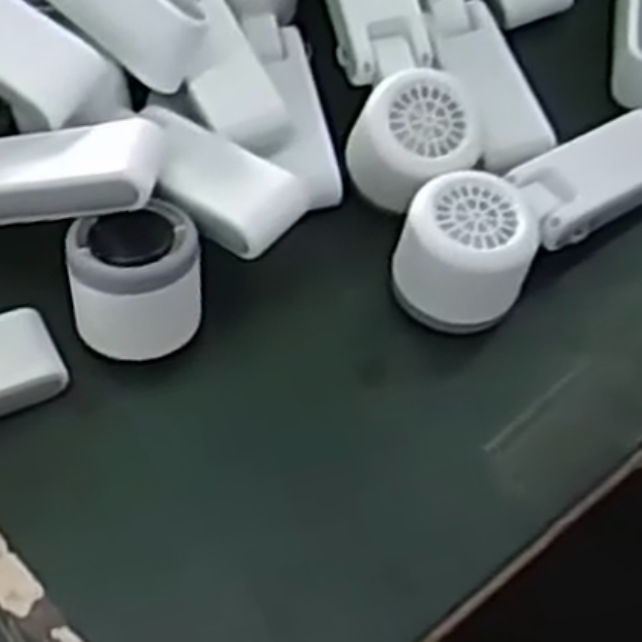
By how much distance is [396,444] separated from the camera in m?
0.55

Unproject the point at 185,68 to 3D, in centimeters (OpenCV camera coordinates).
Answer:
(-6.4, -11.9, 56.9)

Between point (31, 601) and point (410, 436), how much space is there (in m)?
0.18

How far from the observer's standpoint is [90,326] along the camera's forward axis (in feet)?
1.75

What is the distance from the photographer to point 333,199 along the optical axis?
601mm

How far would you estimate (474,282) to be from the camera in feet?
1.75

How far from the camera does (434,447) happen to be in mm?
548

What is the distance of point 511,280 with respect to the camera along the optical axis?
544 mm

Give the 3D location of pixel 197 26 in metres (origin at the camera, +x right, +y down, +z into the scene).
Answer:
(-0.057, -0.135, 0.554)

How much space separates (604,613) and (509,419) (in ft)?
0.78

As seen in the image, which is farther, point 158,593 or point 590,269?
point 590,269

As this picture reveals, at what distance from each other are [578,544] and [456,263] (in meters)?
0.28

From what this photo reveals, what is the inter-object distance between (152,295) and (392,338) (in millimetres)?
117

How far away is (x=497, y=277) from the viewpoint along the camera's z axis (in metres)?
0.54

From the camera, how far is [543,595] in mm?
766

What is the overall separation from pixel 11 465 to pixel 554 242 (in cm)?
26.9

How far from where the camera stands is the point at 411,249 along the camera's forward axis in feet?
1.81

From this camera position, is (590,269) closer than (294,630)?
No

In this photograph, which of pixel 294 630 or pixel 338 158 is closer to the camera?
pixel 294 630

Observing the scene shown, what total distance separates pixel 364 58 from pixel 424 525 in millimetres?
225

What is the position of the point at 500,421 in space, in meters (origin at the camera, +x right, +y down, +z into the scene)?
(0.079, 0.045, 0.552)
